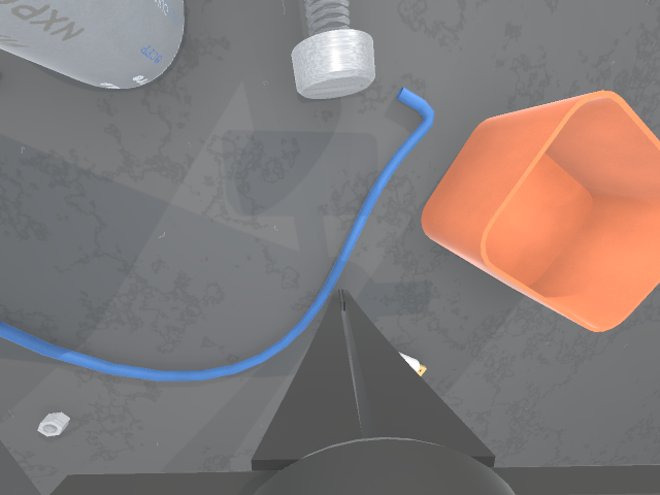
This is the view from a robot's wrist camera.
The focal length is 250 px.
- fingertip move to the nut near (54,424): left 19.4 cm; down 8.4 cm; back 2.1 cm
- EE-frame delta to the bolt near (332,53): left 0.7 cm; up 12.3 cm; back 4.7 cm
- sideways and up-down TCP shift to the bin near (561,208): right 16.1 cm; up 5.7 cm
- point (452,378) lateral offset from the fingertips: right 10.2 cm
